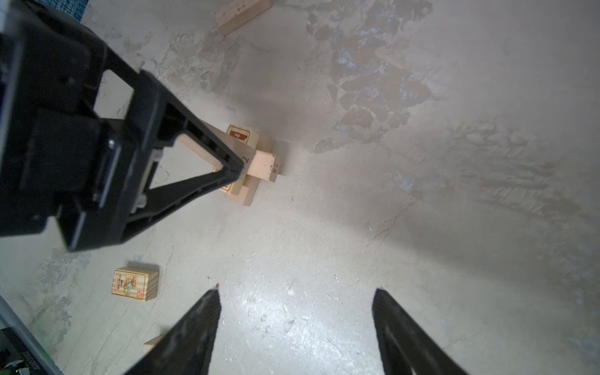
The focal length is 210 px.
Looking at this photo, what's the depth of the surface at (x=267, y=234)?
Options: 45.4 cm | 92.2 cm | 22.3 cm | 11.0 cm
22.3 cm

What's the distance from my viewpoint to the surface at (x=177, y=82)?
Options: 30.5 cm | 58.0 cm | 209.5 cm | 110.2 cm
30.5 cm

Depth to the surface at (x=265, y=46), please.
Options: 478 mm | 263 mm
263 mm

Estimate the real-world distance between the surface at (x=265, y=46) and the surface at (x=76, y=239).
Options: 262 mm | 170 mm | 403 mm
262 mm

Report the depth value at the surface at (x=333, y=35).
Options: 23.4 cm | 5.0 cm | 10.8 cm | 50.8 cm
23.4 cm

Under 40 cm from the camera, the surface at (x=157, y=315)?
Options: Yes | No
Yes

